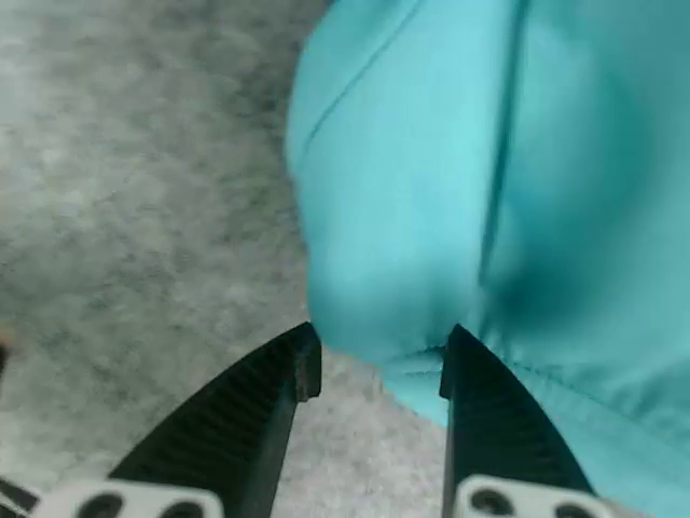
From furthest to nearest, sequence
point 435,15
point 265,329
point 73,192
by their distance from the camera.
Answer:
1. point 265,329
2. point 73,192
3. point 435,15

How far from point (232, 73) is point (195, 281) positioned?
0.06 m

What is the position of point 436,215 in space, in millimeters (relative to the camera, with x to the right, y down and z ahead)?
(19, -11, 117)

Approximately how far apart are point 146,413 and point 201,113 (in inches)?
4.15

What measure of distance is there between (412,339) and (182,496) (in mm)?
76

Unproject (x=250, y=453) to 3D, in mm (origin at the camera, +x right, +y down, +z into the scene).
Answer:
(-18, 34, 86)

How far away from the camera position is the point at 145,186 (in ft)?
0.38

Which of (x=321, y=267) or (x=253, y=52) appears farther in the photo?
(x=321, y=267)

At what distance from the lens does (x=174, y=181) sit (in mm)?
115

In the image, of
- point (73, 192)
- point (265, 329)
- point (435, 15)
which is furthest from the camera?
point (265, 329)

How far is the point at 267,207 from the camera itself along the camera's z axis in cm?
11.7

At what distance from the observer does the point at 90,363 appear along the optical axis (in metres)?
0.15

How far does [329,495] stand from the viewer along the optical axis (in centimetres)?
18.3

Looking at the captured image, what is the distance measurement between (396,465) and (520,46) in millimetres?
137

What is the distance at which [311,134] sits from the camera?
0.11m

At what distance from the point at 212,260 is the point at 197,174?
24mm

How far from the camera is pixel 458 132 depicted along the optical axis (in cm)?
10.6

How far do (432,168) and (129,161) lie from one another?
70 mm

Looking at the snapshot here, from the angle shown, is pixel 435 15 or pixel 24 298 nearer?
pixel 435 15

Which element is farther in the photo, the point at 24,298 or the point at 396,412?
the point at 396,412

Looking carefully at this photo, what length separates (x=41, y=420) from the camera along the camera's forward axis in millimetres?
163

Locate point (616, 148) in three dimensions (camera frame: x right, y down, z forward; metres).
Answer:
(0.056, -0.024, 0.106)

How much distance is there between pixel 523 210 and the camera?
11.7cm
